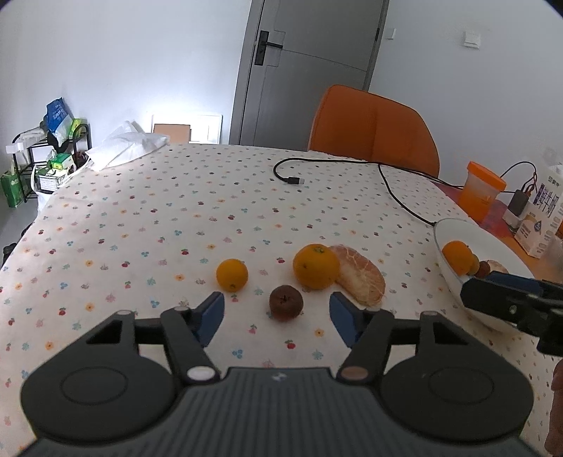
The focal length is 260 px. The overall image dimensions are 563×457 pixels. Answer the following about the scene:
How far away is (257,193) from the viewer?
1.110 feet

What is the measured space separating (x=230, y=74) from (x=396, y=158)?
1.156 metres

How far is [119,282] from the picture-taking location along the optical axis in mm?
183

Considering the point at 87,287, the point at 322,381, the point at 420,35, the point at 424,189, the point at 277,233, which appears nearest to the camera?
the point at 322,381

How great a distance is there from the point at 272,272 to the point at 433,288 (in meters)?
0.177

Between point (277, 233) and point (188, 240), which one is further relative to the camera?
point (277, 233)

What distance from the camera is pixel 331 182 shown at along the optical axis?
0.416 m

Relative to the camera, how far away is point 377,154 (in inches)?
30.30

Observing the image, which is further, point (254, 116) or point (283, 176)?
point (254, 116)

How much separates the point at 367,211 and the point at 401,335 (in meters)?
0.286

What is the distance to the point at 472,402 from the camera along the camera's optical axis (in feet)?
0.127

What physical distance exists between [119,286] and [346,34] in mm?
1828

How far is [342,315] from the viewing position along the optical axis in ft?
0.391

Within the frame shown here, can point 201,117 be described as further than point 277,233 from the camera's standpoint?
Yes

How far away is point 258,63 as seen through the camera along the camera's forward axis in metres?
1.342

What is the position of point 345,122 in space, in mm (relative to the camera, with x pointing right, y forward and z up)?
(190, 680, 320)

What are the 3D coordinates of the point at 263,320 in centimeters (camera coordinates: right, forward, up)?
(-1.1, 18.6, -6.3)

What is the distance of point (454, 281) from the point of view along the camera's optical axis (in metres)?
0.216

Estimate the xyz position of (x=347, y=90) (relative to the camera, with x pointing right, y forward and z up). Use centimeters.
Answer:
(20.5, 67.7, 43.2)

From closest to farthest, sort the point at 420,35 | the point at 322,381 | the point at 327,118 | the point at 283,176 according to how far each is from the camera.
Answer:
1. the point at 322,381
2. the point at 283,176
3. the point at 327,118
4. the point at 420,35

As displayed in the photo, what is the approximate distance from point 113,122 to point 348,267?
177.4cm

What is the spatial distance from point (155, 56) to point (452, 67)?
1.620m

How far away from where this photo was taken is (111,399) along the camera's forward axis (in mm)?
42
